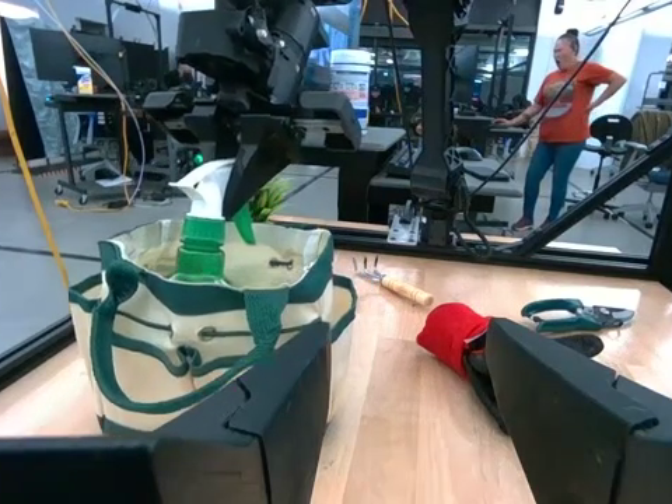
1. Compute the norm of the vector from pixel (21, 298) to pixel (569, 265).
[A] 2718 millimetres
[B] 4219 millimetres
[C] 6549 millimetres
[A]
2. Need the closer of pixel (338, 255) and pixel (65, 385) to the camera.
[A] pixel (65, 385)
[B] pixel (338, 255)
[A]
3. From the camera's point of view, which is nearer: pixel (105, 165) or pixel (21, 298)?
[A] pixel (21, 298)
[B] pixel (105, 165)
[A]
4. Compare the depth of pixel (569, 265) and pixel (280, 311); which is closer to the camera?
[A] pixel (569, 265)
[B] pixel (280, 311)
[B]
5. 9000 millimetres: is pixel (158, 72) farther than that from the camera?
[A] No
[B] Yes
[A]
